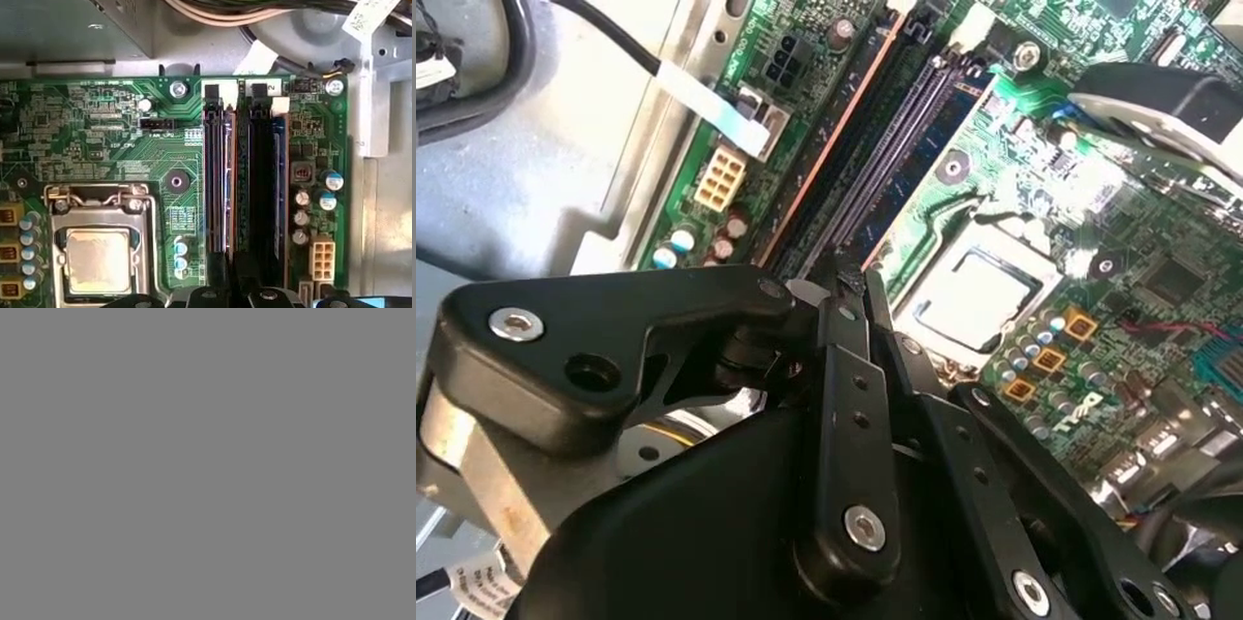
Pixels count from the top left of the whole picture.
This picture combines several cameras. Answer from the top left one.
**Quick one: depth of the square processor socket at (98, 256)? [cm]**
19.5 cm

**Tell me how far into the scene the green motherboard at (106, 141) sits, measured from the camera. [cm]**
19.4 cm

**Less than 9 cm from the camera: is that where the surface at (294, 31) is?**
No

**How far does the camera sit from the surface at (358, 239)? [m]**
0.211 m

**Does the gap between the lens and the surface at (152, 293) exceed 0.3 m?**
No

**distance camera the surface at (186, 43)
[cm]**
19.8 cm

